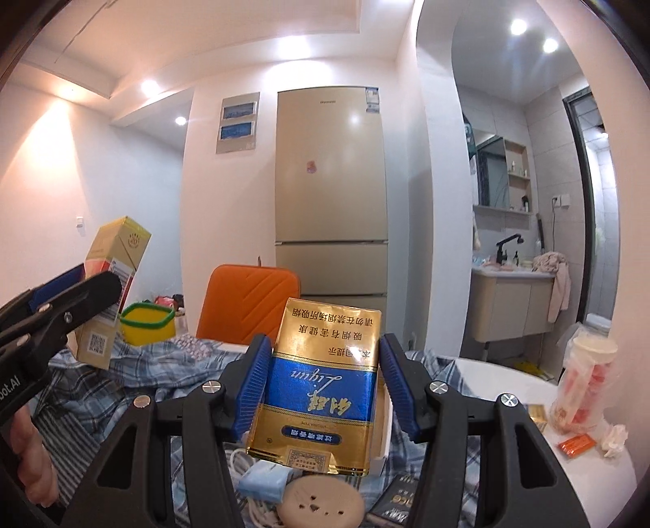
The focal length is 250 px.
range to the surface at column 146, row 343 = 416 mm.
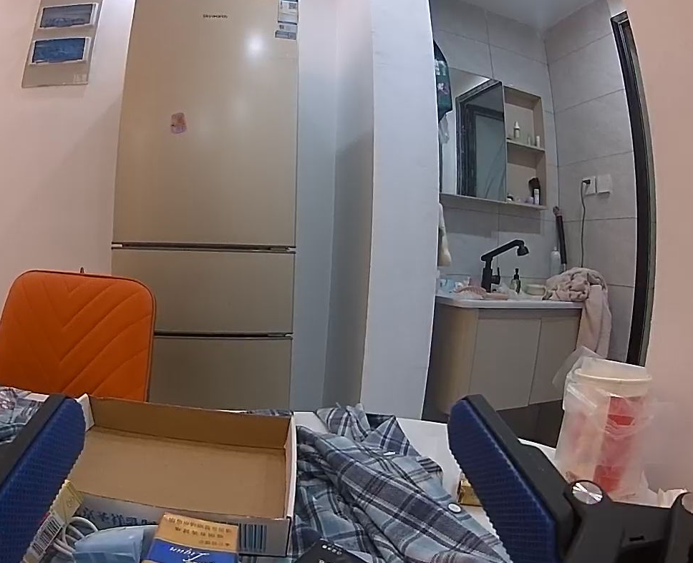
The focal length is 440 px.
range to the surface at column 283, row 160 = 1202 mm.
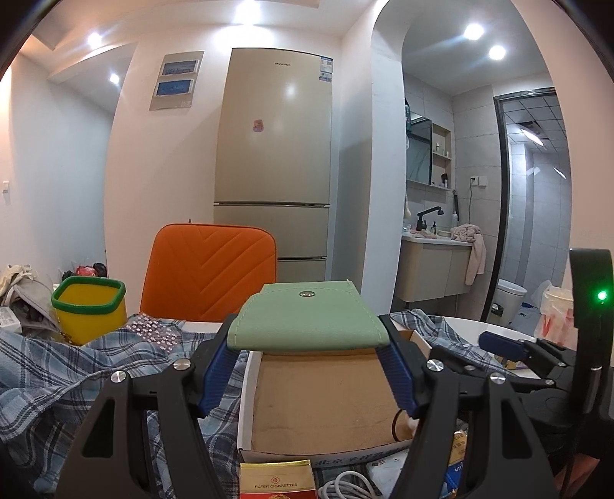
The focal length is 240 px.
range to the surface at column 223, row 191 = 929 mm.
